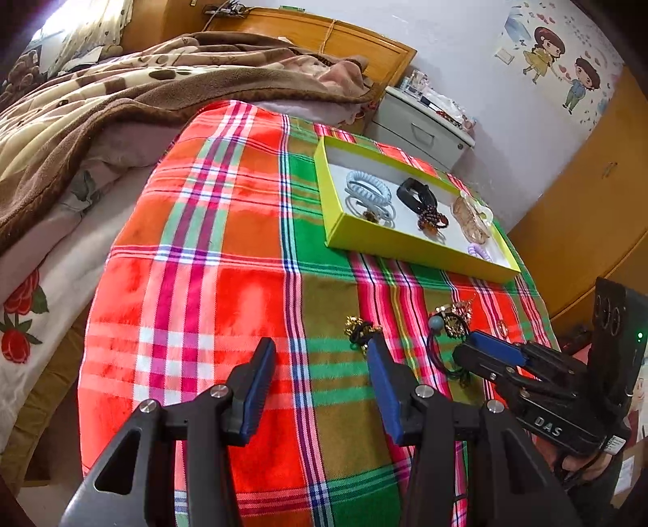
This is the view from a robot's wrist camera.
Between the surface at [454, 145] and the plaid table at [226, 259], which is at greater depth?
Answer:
surface at [454, 145]
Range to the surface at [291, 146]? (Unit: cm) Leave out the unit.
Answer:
27.2
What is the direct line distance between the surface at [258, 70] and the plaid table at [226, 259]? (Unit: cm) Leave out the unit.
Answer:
52.9
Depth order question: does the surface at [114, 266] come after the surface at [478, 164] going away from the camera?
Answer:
no
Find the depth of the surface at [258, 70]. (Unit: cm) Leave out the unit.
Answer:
40.3
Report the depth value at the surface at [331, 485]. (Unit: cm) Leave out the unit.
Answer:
9.5
